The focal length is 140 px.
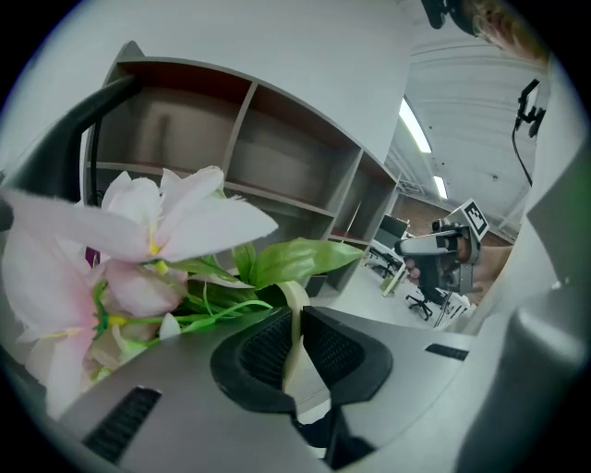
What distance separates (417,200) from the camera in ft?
12.749

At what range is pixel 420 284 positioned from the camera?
184mm

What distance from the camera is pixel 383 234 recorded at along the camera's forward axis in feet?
7.787

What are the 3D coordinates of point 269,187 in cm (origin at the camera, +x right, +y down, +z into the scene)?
(-8.2, -15.7, 41.1)

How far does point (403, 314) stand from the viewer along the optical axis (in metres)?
1.721

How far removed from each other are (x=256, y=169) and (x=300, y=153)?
0.148m

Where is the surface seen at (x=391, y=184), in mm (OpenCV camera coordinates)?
(384, -216, 478)

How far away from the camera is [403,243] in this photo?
189mm

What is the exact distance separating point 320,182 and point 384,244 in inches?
96.05

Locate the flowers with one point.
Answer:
(138, 230)

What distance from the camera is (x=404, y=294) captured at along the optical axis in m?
2.353

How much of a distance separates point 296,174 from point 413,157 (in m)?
3.615

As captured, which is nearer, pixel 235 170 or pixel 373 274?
pixel 235 170

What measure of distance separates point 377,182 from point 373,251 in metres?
3.804

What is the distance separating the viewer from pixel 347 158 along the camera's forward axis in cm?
37.1

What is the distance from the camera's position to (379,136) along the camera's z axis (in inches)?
19.73

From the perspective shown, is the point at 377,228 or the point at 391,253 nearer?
the point at 377,228

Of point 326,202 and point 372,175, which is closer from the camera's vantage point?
point 326,202
